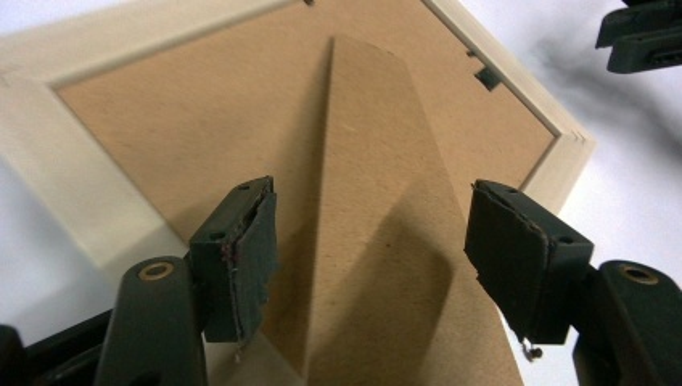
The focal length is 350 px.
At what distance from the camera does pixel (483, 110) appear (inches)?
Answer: 8.0 inches.
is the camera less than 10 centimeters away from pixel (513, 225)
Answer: Yes.
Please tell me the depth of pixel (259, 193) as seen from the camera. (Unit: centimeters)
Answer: 9.0 centimeters.
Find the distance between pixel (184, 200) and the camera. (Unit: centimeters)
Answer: 11.9 centimeters.
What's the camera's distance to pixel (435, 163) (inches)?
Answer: 5.3 inches.
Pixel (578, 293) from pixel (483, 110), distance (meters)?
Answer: 0.154 meters.
